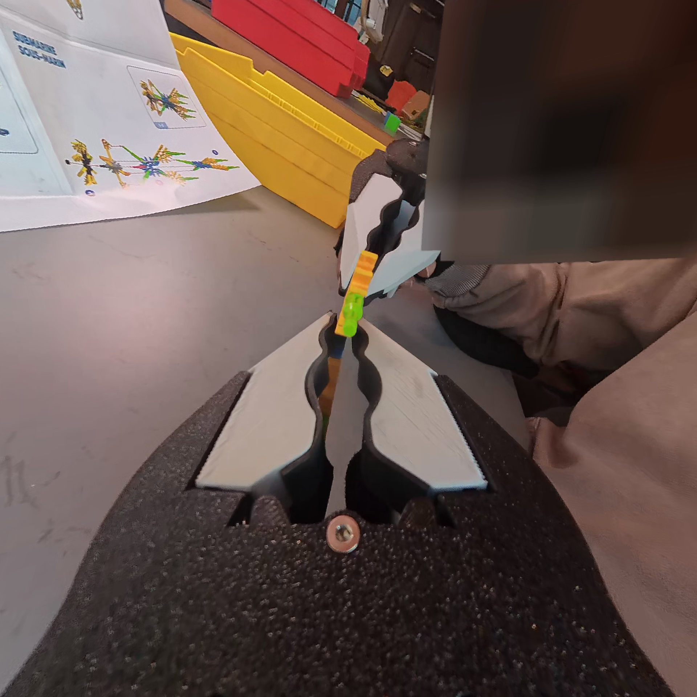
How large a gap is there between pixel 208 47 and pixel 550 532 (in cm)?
61.8

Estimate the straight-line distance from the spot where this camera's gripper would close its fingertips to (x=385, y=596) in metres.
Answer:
0.120

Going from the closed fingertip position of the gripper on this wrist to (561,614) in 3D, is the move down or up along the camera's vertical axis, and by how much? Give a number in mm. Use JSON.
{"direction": "down", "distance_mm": 53}

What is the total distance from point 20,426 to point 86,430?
24mm

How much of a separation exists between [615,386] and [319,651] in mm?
327

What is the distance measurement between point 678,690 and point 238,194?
536 mm

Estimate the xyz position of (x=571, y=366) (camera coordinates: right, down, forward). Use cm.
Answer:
(28.2, 2.3, 36.9)

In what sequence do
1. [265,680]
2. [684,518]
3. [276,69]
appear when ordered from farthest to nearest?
1. [276,69]
2. [684,518]
3. [265,680]

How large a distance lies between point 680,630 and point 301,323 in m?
0.305

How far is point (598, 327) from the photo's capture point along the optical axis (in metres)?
0.320

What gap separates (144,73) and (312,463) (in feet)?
1.412

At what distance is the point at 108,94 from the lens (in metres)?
0.269

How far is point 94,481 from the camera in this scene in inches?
5.25

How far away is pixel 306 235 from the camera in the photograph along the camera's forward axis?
0.389 m

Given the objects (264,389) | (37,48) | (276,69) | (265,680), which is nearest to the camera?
(265,680)

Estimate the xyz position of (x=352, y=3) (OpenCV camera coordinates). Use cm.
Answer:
(5.4, -485.1, 411.1)

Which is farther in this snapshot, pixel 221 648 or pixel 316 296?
pixel 316 296

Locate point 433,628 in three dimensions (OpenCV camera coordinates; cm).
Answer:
(1.2, 4.0, 4.2)

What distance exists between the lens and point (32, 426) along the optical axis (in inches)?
5.38

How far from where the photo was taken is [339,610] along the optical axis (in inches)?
1.70

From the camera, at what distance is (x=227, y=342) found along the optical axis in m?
0.218

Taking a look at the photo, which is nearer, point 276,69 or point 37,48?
point 37,48

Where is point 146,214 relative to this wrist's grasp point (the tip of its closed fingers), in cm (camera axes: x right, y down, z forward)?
(-18.8, -11.0, 11.9)

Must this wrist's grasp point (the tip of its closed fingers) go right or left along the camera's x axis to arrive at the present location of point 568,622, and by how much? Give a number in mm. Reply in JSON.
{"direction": "right", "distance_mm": 32}

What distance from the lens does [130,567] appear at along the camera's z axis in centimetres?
5.1

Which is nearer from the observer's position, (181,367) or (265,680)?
(265,680)

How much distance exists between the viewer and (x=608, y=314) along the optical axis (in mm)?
312
